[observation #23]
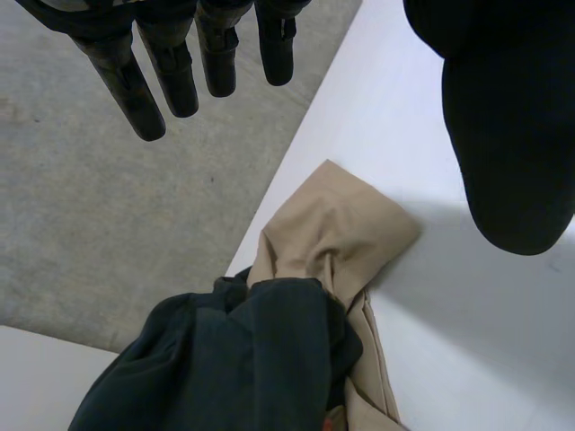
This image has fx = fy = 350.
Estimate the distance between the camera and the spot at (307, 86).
656mm
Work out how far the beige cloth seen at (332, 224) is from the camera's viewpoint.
337mm
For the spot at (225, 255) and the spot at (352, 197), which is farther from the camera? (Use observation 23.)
the spot at (225, 255)
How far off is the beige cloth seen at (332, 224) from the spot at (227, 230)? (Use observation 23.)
364mm
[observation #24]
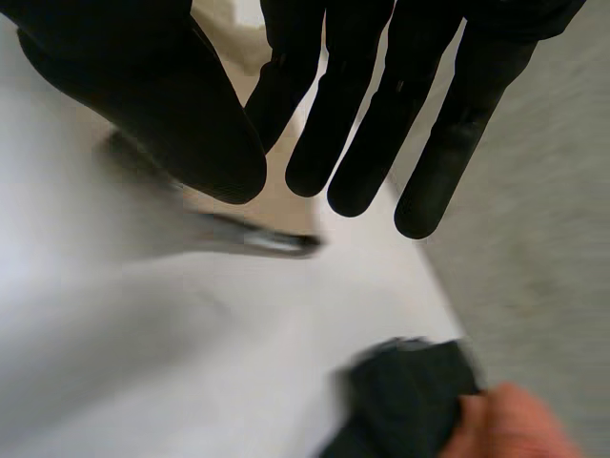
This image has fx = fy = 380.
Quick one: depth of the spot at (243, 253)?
384mm
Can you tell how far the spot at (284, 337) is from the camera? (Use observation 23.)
227mm
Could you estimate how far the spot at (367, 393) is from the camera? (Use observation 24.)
336mm
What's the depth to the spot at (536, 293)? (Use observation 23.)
189mm
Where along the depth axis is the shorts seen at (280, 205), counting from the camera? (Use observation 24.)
465mm
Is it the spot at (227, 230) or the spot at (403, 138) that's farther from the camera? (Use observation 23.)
the spot at (227, 230)
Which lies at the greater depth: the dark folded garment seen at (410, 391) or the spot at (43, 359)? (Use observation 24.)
the dark folded garment seen at (410, 391)
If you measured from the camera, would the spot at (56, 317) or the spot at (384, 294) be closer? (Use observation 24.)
the spot at (56, 317)
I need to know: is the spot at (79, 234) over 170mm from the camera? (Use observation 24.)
yes
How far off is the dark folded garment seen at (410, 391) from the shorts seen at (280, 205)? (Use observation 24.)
251mm
